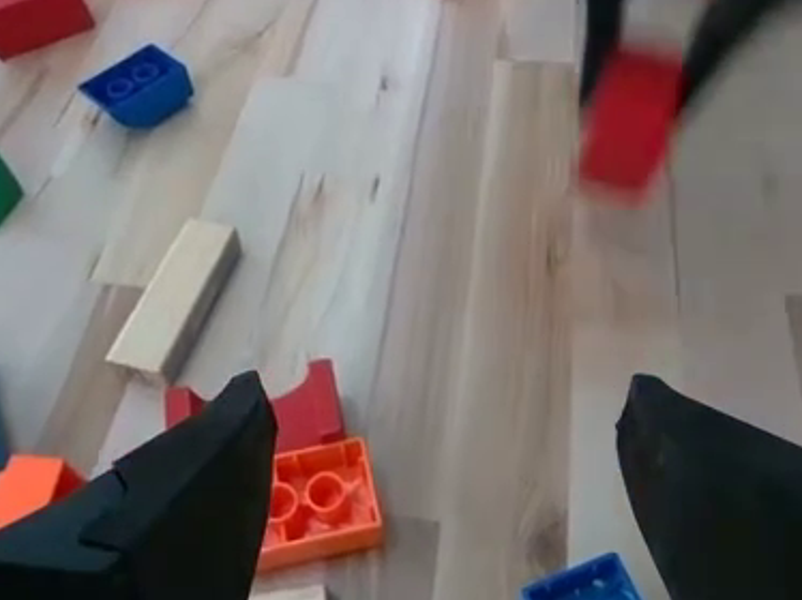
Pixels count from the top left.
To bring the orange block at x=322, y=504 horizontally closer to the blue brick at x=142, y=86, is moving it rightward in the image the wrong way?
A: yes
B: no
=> A: yes
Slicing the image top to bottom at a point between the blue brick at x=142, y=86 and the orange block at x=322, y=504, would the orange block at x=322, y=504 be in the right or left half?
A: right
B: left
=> A: right
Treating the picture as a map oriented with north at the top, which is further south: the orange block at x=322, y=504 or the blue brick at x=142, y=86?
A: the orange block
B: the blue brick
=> A: the orange block
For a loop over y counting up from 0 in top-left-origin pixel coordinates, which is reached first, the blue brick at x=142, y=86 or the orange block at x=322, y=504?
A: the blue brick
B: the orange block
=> A: the blue brick
